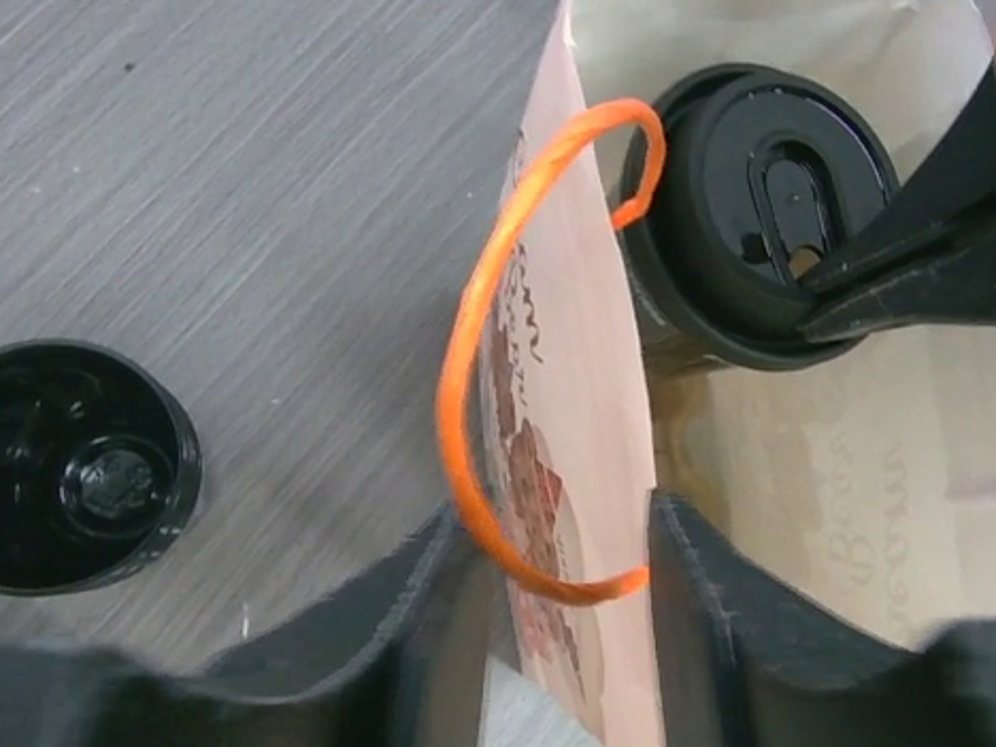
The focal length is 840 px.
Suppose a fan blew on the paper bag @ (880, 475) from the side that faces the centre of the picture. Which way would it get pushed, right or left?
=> Right
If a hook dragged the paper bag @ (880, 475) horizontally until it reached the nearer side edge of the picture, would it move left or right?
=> Right
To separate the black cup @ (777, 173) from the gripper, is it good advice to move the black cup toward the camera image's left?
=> No
